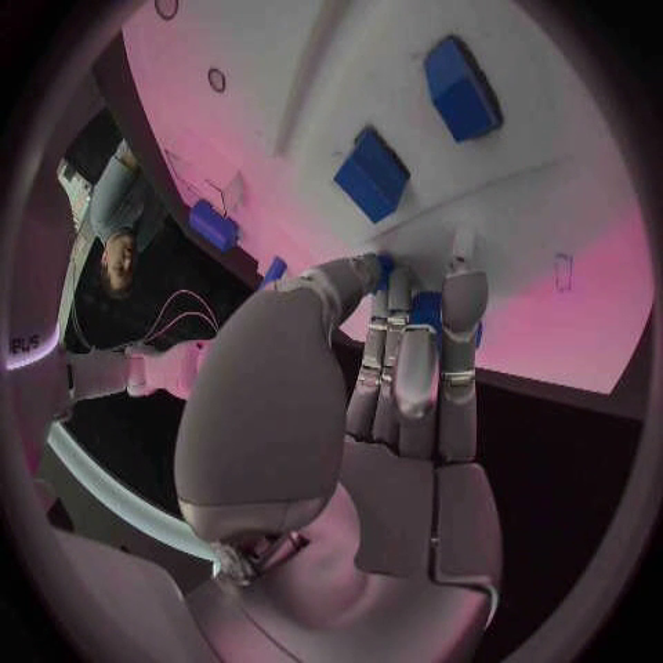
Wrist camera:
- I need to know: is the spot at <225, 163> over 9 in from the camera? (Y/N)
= N
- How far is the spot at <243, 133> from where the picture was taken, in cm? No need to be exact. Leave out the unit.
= 7
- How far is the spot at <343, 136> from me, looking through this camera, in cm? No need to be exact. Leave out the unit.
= 6
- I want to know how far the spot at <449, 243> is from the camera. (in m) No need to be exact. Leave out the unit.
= 0.08
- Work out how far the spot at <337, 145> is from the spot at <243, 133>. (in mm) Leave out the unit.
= 60
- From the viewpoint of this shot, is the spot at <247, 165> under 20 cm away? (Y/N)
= Y
